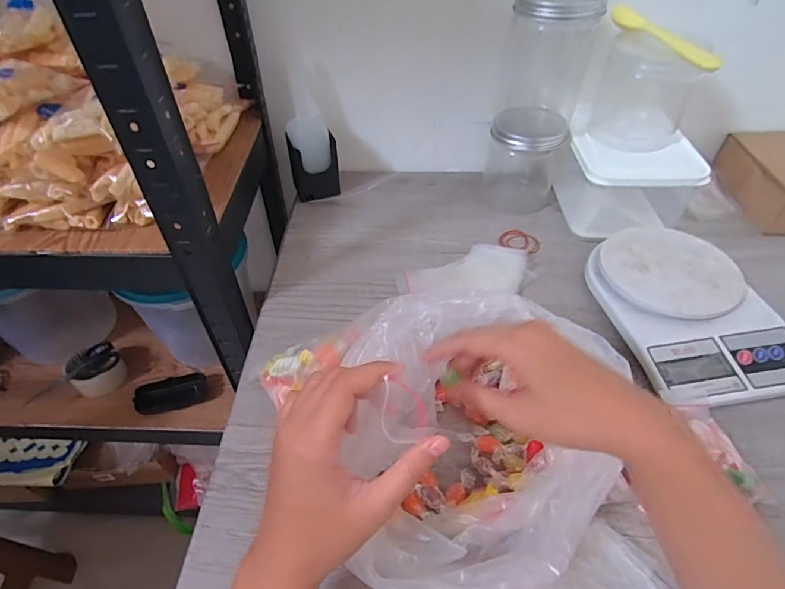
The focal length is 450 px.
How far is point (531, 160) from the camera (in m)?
0.54
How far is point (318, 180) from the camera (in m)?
0.61
